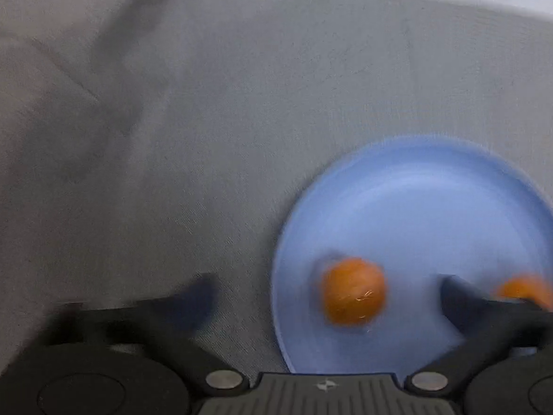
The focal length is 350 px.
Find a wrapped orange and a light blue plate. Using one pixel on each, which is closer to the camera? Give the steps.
Wrapped orange: pixel (353, 291), depth ≈ 17.6 cm
Light blue plate: pixel (433, 199), depth ≈ 22.2 cm
Depths: 17.6 < 22.2
Answer: wrapped orange
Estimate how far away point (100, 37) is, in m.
0.19
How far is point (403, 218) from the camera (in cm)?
21.8
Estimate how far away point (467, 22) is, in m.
0.32
